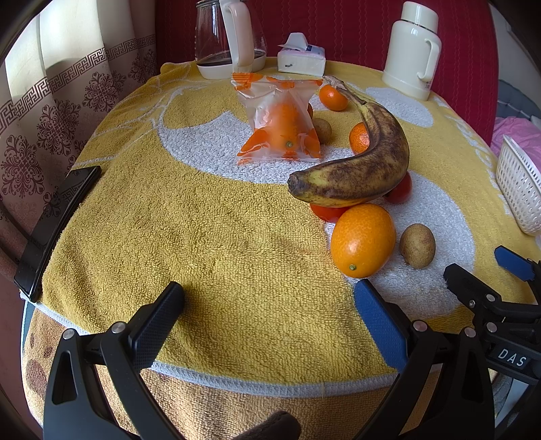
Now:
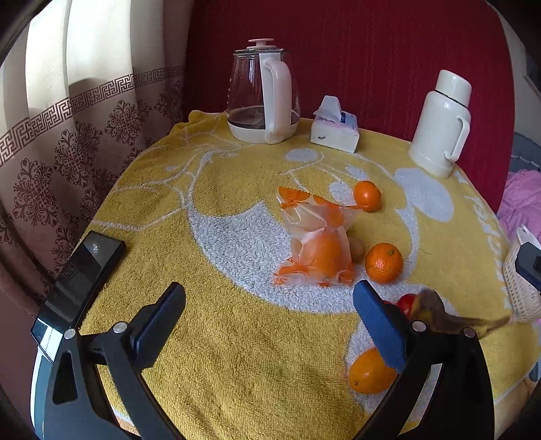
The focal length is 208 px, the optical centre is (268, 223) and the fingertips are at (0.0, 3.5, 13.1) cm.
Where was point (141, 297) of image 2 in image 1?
[111, 202]
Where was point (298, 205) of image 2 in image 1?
[252, 84]
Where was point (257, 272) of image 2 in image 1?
[221, 158]
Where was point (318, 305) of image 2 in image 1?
[285, 177]
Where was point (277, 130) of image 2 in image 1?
[242, 60]
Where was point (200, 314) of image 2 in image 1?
[164, 201]
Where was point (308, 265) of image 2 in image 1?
[266, 127]
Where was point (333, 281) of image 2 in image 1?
[299, 152]
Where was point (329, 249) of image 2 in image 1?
[284, 110]
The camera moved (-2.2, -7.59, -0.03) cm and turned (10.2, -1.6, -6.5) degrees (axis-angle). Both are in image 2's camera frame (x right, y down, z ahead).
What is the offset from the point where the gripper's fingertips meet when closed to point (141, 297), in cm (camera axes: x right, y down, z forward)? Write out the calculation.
Same point in image 1: (111, 202)
Lens distortion: too large to triangulate
Estimated depth ≈ 15.8 cm
Right of the camera ≈ -11.7 cm
Down from the camera ≈ 6.8 cm
From the fingertips = (right, down, depth) − fingertips = (-11.7, 6.8, 15.8) − (0.0, 3.5, 13.1) = (-11.7, 3.3, 2.7) cm
Between the fingers? no
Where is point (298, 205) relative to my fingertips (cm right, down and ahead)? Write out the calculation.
Same point in image 1: (252, 84)
Lens distortion: too large to triangulate
Estimated depth ≈ 16.6 cm
Right of the camera = (x − centre x) × depth / focal length = (298 − 268) × 16.6 / 208 = 2.4 cm
Down from the camera = (y − centre y) × depth / focal length = (205 − 223) × 16.6 / 208 = -1.4 cm
From the fingertips = (right, down, depth) − fingertips = (2.4, -1.4, 16.6) − (0.0, 3.5, 13.1) = (2.4, -4.9, 3.5) cm
Between the fingers? no
